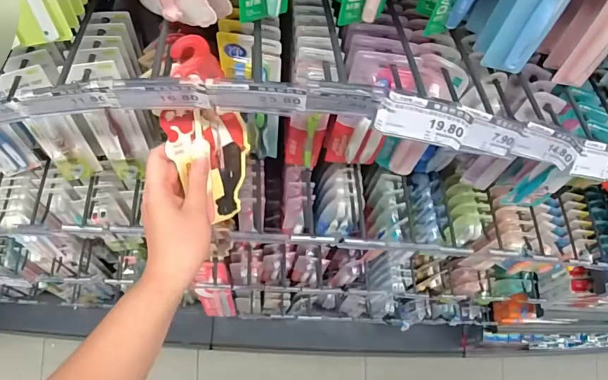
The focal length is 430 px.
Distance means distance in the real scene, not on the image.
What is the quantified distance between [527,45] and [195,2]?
0.286 m

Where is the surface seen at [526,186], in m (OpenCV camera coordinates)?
(0.325, -0.021, 0.570)

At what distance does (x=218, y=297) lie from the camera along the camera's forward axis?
3.173 ft

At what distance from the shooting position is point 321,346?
56.22 inches

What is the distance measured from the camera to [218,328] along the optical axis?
1.336 m

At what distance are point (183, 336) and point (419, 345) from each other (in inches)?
33.07

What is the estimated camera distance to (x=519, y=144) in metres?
0.365

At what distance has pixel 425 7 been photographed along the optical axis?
36.3cm

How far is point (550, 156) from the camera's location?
374 mm

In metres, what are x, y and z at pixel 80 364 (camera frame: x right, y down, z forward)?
(-0.208, 0.158, 0.338)

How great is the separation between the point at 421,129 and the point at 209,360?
4.297ft

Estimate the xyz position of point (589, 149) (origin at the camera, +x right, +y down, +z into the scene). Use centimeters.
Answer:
(28.2, -5.6, 35.7)

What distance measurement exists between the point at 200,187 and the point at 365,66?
0.691ft

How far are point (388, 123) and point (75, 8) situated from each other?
0.283m

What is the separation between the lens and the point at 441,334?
4.712ft

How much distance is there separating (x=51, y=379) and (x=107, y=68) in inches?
12.20

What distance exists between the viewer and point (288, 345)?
1.414 m

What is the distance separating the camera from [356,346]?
1.436m
